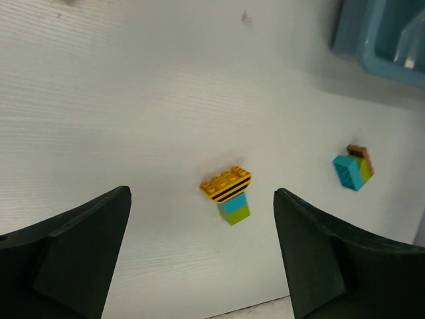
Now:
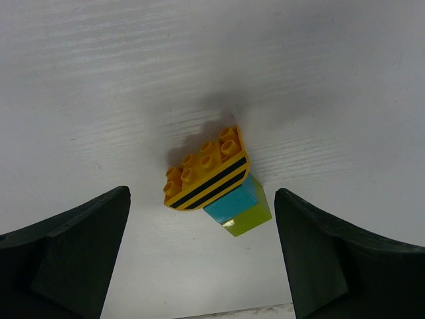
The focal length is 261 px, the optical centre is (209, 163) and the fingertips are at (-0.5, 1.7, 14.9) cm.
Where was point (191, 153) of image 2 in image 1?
[217, 175]
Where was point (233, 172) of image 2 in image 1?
[243, 183]
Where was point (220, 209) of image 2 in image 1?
[231, 205]
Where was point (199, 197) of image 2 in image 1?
[225, 195]
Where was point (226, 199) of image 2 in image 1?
[235, 199]
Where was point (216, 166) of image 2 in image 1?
[236, 179]
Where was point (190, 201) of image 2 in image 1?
[220, 196]
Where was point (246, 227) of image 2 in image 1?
[237, 220]
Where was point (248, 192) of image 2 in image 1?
[245, 197]
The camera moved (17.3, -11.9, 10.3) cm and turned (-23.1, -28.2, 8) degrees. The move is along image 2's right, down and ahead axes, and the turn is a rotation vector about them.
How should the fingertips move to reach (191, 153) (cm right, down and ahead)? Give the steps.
Match in image 1: (217, 175)
Lens distortion: small
With the camera's turn undone = (217, 175) rotated by (23.1, 28.2, -8) degrees = (361, 44)
Shift in x = 361 - 191 = 170 px
Pixels from centre = 361 - 209 = 152 px
Depth = (focal length · move right - pixels from centre · move ahead) / shift = (261 · 17.3 - 152 · 10.3) / 170 = (4515.3 - 1565.6) / 170 = 2949.7 / 170 = 17.4 cm
Right of the camera = (x - centre x) · depth / focal length = (191 - 209) · 17.4 / 261 = -1.2 cm
Down from the camera = (y - centre y) · depth / focal length = (153 - 163) · 17.4 / 261 = -0.7 cm
Offset = (right, down, depth) - fingertips = (-1.2, -0.7, 17.4) - (-0.5, 1.7, 14.9) = (-0.7, -2.4, 2.5) cm
Would the fingertips close on that exact spot? no
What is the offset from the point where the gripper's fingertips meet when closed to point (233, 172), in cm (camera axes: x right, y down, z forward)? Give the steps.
Match in image 1: (243, 183)
Lens distortion: small
With the camera's turn undone = (243, 183) rotated by (23.1, 28.2, -8) degrees = (400, 46)
Shift in x = 400 - 233 = 167 px
Pixels from centre = 400 - 209 = 191 px
Depth = (focal length · move right - pixels from centre · move ahead) / shift = (261 · 17.3 - 191 · 10.3) / 167 = (4515.3 - 1967.3) / 167 = 2548 / 167 = 15.3 cm
Right of the camera = (x - centre x) · depth / focal length = (233 - 209) · 15.3 / 261 = 1.4 cm
Down from the camera = (y - centre y) · depth / focal length = (172 - 163) · 15.3 / 261 = 0.5 cm
Offset = (right, down, depth) - fingertips = (1.4, 0.5, 15.3) - (-0.5, 1.7, 14.9) = (1.9, -1.2, 0.4) cm
Would the fingertips close on that exact spot? maybe
